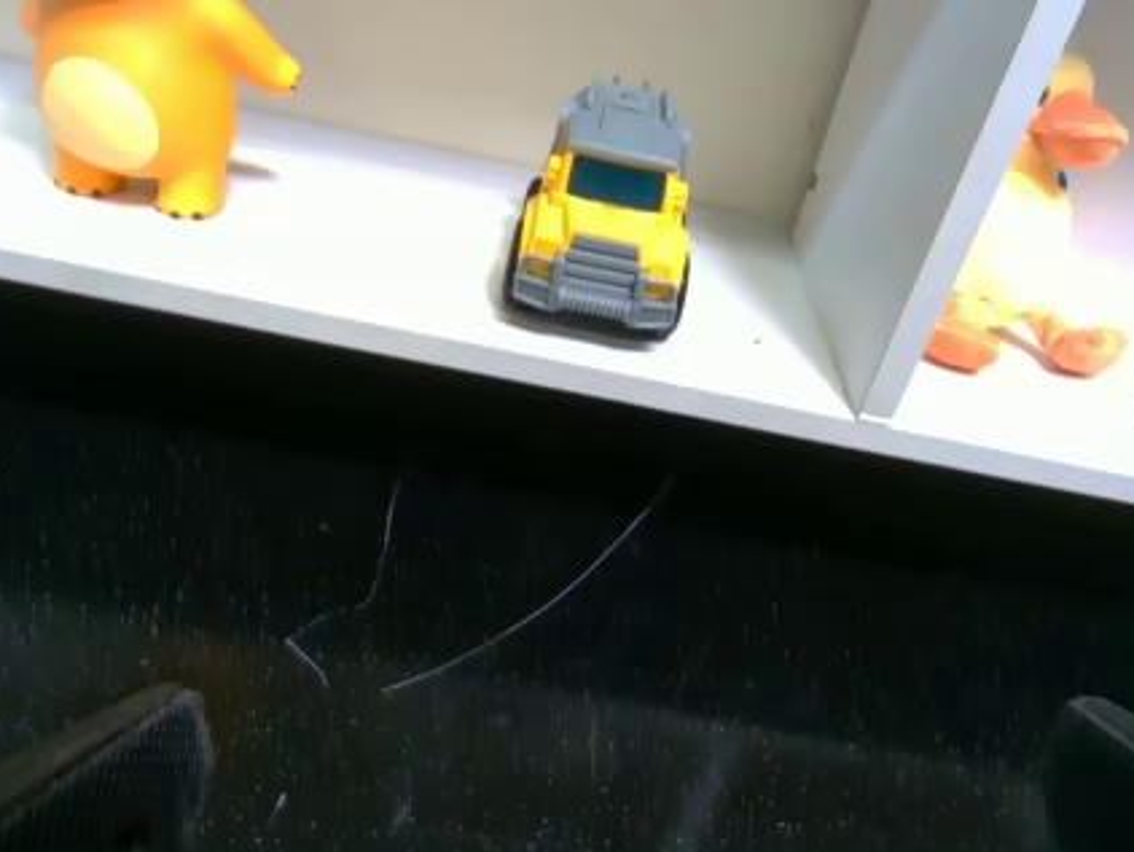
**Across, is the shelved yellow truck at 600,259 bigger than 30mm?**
Yes

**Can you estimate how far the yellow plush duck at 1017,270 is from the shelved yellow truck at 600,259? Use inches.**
7.1in

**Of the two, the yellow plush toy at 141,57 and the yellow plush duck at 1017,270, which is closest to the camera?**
The yellow plush toy

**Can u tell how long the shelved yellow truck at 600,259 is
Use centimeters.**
8.3cm

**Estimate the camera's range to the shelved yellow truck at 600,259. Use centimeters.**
27.9cm

